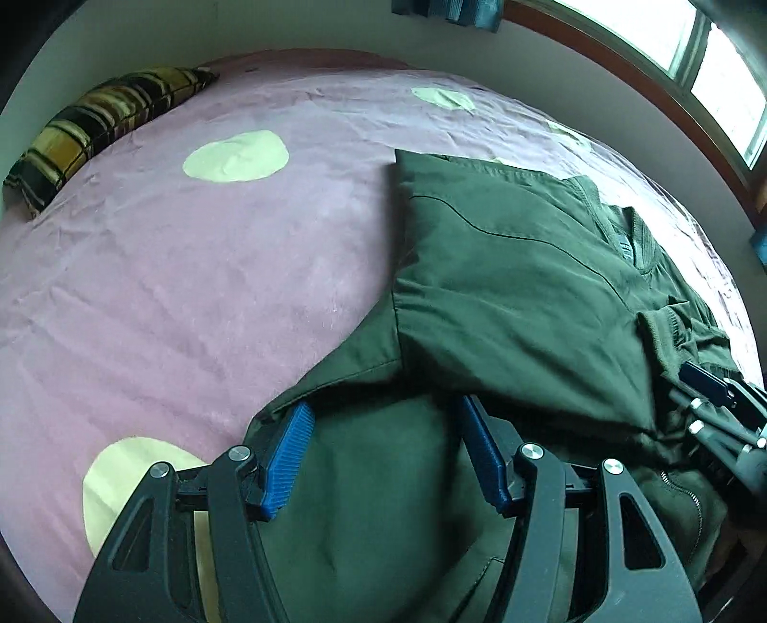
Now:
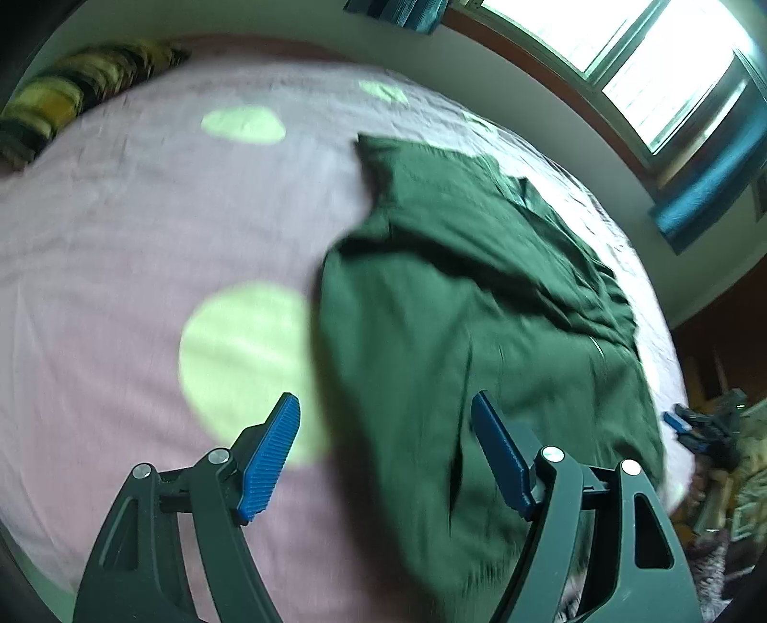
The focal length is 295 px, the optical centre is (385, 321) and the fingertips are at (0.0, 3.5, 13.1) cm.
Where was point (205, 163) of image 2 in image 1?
[160, 220]
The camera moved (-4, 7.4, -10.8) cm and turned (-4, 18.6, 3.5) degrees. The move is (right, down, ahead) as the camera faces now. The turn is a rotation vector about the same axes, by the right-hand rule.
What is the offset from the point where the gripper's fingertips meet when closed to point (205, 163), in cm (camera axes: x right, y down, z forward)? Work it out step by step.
Same point in image 1: (160, 220)
Lens distortion: too large to triangulate
Depth by eye ~ 20.2 cm
Right of the camera ~ -16.4 cm
Down from the camera ~ -14.4 cm
Offset = (right, down, depth) - fingertips = (-16.4, -14.4, 20.2) - (0.0, 3.5, 13.1) = (-16.4, -17.9, 7.1) cm
If I closed now, would that point be between the fingertips? no
